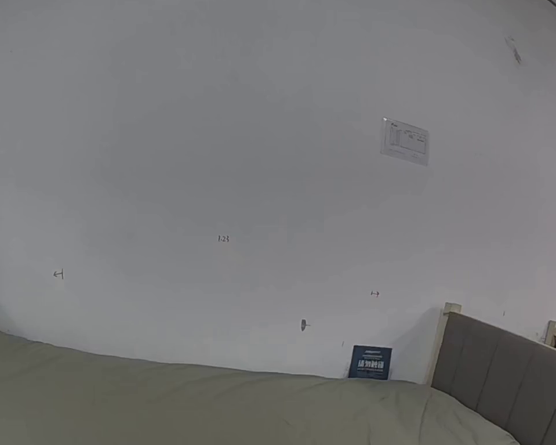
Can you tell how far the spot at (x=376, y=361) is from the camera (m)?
About 1.21 m.
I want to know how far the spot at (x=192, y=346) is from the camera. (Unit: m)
It's 1.12 m away.
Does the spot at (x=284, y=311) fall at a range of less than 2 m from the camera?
yes
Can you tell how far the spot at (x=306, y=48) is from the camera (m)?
1.28 m or so.
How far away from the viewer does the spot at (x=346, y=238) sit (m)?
That's 1.24 m.
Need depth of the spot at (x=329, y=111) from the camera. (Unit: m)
Somewhere near 1.27 m.
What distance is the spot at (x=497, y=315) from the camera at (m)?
About 1.32 m from the camera.
